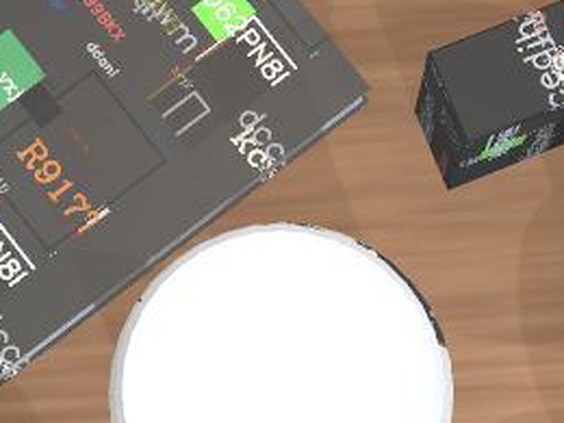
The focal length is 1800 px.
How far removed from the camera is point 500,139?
1.788 ft

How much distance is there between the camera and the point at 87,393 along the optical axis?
1.946 feet

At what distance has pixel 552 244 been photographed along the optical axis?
59.8cm

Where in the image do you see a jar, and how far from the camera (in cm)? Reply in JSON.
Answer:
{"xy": [280, 393], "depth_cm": 44.0}

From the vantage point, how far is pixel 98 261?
1.907 ft
